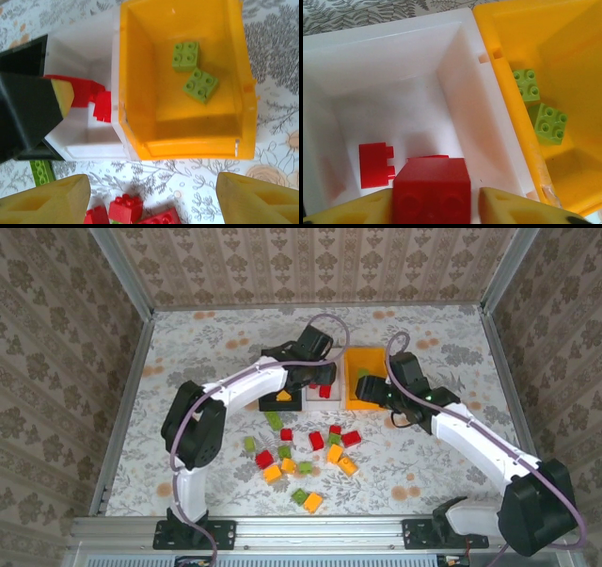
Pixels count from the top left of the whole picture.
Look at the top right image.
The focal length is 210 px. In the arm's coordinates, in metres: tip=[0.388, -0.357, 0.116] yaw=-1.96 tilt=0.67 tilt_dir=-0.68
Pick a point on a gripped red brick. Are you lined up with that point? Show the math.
Gripped red brick: pixel (432, 203)
Spot straight below the gripper: (438, 197)
Offset right in the image ≈ -0.007 m
Offset up in the image ≈ 0.001 m
Image right, in the arm's axes = (cos(yaw), sin(yaw)) = (cos(-1.96), sin(-1.96)) = (-0.379, -0.925)
Image up, in the arm's axes = (-sin(yaw), cos(yaw)) = (0.925, -0.379)
Move = offset right × image right + offset up × image up = -0.007 × (-0.379, -0.925) + 0.001 × (0.925, -0.379) = (0.004, 0.006) m
Goal = tip + move = (0.388, -0.357) + (0.004, 0.006) = (0.392, -0.351) m
Length of the move = √(0.004² + 0.006²) = 0.007 m
Lined up (within 0.02 m)? 0.007 < 0.02, so yes
